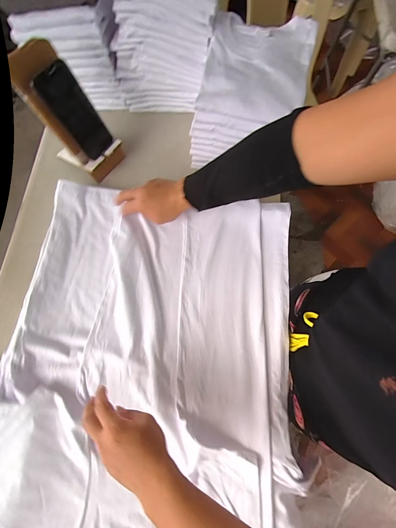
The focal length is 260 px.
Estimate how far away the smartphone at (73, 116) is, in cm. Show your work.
Edges: (44, 69), (106, 150)
True size across the line of sight ≈ 20.1 cm
Apparent size = sqrt((106 - 44)^2 + (150 - 69)^2) = 102 px
Distance = focal length * true size / apparent size = 260 * 20.1 / 102 = 51.2 cm
